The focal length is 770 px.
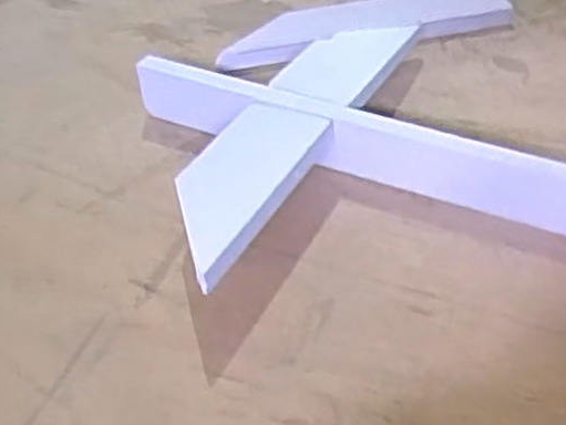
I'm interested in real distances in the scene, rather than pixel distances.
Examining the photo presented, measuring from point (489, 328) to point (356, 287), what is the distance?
0.307 feet

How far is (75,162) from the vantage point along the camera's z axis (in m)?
0.643

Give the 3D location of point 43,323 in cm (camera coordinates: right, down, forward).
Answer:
(-15.6, 7.3, 51.5)

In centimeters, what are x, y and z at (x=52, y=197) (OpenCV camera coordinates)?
(-18.0, -1.2, 61.6)

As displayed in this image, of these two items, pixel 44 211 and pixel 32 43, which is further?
pixel 32 43

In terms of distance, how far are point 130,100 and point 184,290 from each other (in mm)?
248

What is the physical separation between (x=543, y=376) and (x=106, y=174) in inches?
14.51

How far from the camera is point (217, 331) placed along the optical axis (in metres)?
0.508

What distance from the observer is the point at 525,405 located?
0.451 metres

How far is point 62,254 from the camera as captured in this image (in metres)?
0.564

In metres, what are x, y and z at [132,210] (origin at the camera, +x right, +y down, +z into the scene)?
(-0.115, -0.001, 0.600)

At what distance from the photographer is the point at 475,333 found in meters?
0.487

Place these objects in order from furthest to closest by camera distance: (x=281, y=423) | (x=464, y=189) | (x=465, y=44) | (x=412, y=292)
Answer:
1. (x=465, y=44)
2. (x=464, y=189)
3. (x=412, y=292)
4. (x=281, y=423)

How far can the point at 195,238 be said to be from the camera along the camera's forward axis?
19.35 inches

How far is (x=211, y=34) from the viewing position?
0.794 m

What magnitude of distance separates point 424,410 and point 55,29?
0.569 meters

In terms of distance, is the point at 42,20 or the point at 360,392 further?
the point at 42,20

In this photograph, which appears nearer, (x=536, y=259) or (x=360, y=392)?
(x=360, y=392)

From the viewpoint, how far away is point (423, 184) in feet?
1.920

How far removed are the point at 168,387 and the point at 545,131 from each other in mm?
378

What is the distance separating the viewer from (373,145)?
58.4cm

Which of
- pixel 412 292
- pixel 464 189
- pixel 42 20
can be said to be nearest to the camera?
pixel 412 292

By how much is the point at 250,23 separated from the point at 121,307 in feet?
1.292
